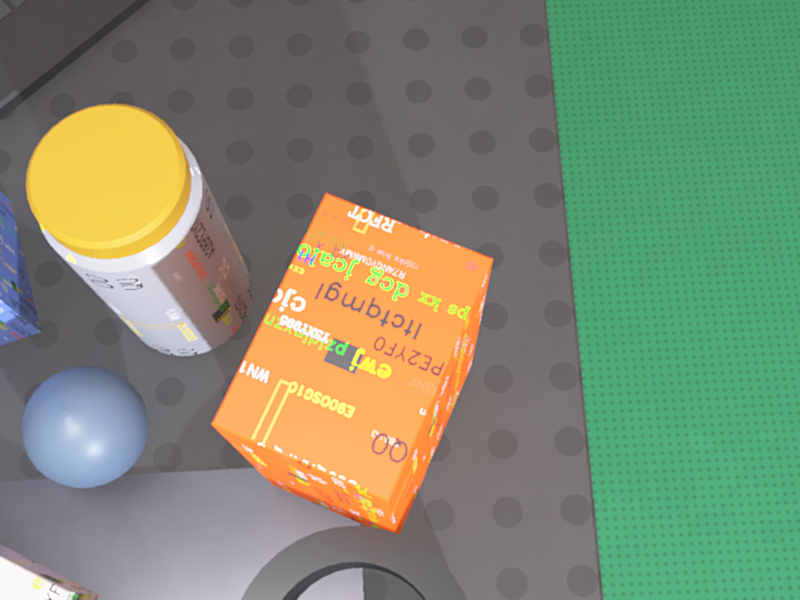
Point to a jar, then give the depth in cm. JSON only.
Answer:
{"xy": [140, 226], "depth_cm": 37.0}

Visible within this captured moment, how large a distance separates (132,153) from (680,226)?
116.4 centimetres

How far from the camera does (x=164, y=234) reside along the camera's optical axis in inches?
14.99

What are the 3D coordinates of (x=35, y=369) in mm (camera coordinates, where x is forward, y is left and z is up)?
(510, 187, -36)

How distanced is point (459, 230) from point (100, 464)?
0.709ft

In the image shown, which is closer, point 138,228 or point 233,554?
point 138,228

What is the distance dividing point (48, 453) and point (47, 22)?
0.843ft

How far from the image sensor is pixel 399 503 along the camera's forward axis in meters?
0.39

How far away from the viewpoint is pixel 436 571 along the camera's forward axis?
1.399 ft

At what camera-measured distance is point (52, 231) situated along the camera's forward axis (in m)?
0.37

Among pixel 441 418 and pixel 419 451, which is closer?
pixel 419 451

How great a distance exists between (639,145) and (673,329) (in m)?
0.28

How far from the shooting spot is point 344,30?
0.57 m

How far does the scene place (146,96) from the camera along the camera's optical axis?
0.56 meters

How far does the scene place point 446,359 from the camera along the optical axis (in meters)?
0.34

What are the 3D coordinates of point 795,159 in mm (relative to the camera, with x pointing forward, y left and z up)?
(1458, -579, 206)

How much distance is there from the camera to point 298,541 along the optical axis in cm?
43.1

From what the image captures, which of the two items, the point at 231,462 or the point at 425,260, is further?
the point at 231,462
